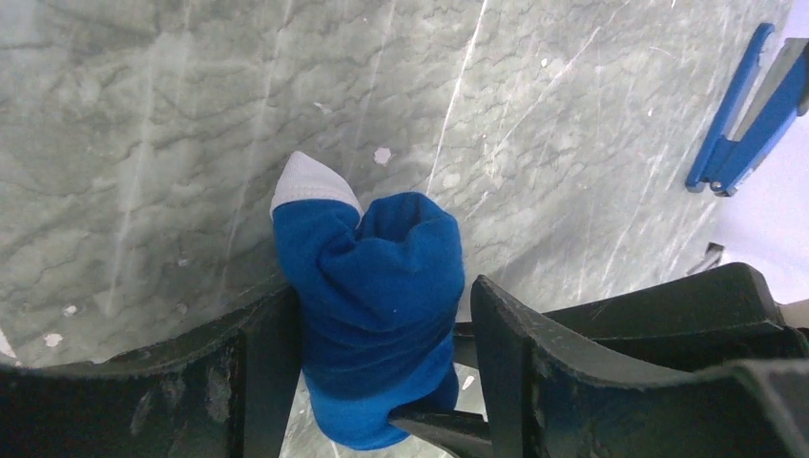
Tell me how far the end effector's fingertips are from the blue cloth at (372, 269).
Close to 0.039 m.

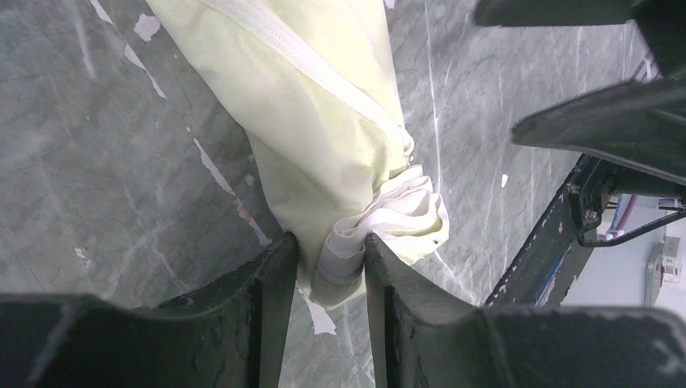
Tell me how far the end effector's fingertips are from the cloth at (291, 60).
Close to 0.072 m.

